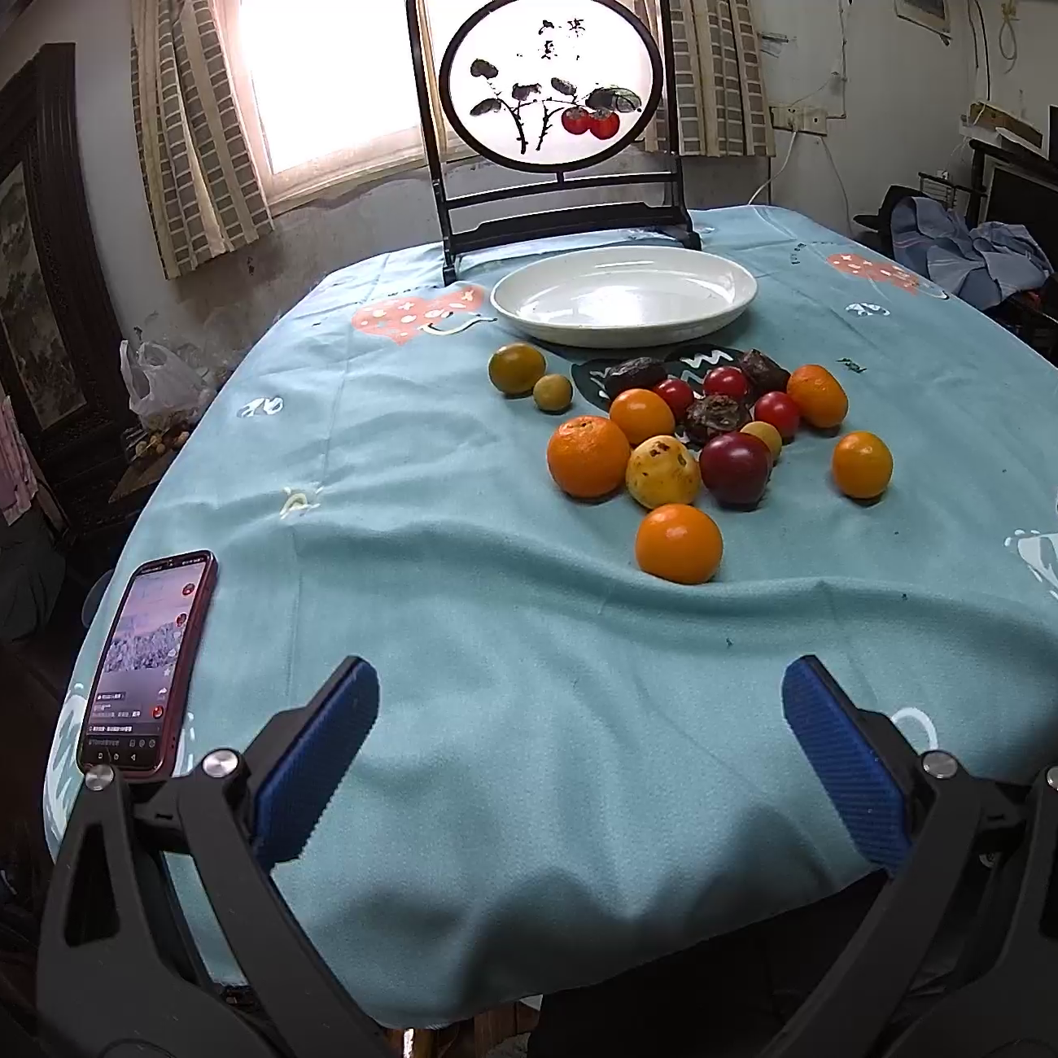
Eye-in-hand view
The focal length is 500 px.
Looking at the white plate at pixel (612, 295), would the fruit at pixel (680, 541) have to come closer to the camera or go farther from it to end up there?

Farther

Is the fruit at pixel (680, 541) narrow enough to fit between fingers with a 2 cm opening? True or false?

False

I need the image direction: is the white plate at pixel (612, 295) up or down from the fruit at pixel (680, 541) in this shot?

Up

